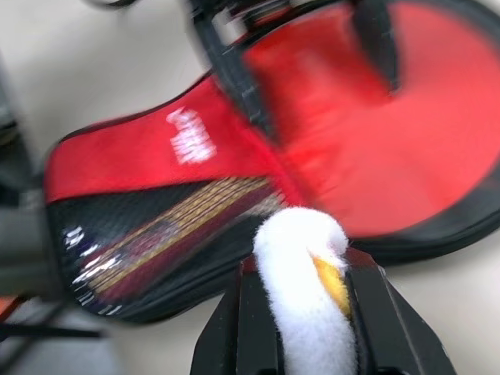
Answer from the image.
Input: width of the white logo?
Output: 2.1 cm
Input: What is the true 3D distance from the white logo at x=193, y=147 to the small white plush charm at x=300, y=242?
Output: 15.9 cm
Input: So which is further, the small white plush charm or the white logo?
Output: the white logo
